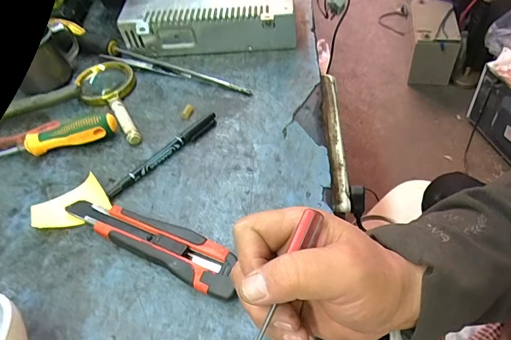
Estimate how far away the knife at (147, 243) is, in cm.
33.9
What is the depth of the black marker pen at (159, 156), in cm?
40.6
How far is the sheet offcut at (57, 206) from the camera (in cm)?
36.4
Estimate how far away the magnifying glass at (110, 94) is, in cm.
45.2
